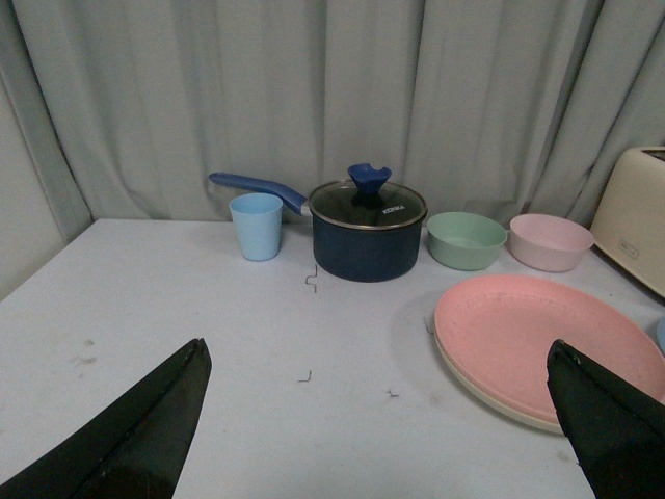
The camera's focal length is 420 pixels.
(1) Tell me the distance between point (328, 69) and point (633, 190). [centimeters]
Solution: 46.6 centimeters
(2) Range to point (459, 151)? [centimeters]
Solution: 63.0 centimeters
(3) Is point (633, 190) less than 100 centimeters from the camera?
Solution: yep
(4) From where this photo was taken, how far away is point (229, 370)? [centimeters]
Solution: 43.4 centimeters
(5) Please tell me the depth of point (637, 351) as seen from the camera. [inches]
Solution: 16.8 inches
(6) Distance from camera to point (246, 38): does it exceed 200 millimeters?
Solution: yep
